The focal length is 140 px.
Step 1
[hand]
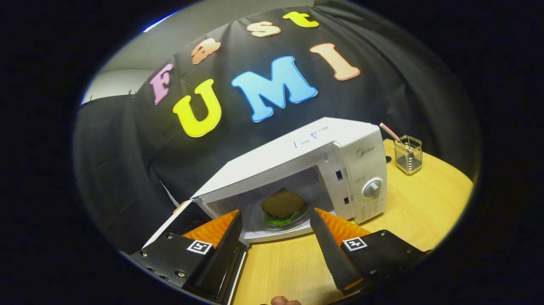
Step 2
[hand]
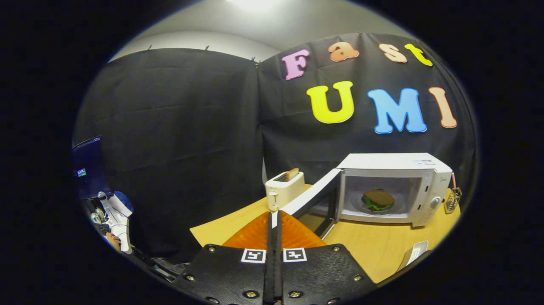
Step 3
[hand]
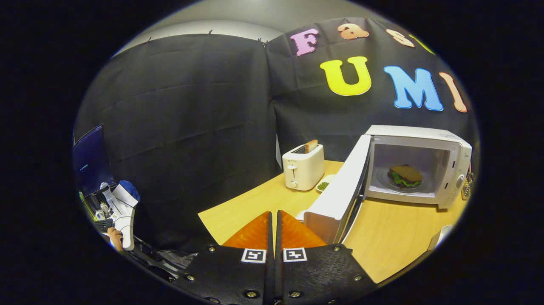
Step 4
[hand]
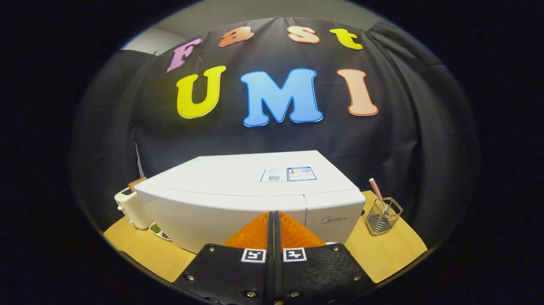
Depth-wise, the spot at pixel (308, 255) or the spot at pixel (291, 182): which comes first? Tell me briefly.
That's the spot at pixel (308, 255).

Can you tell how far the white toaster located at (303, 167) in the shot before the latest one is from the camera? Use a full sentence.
The white toaster located at (303, 167) in the shot before the latest one sits about 50.9 cm away.

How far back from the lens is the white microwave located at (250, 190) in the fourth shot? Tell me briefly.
16.8 cm or so.

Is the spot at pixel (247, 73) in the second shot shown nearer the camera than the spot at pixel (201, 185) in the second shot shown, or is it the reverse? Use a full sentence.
It's the spot at pixel (201, 185) in the second shot shown.

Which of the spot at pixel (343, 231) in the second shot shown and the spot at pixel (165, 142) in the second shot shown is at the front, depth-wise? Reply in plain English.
The spot at pixel (343, 231) in the second shot shown, it seems.

